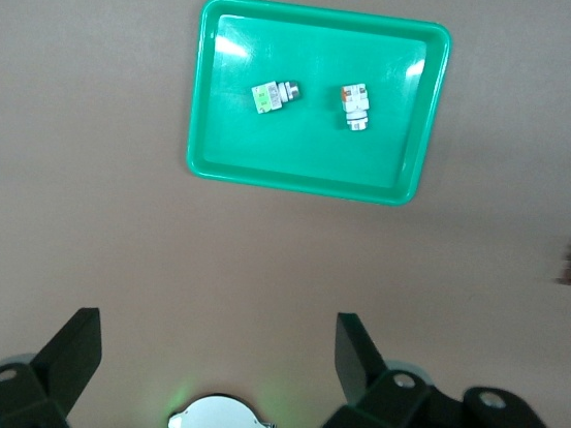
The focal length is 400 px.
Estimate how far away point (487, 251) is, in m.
0.62
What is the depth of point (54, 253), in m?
0.67
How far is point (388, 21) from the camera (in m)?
0.53
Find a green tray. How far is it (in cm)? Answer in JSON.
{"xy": [300, 148], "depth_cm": 59.8}
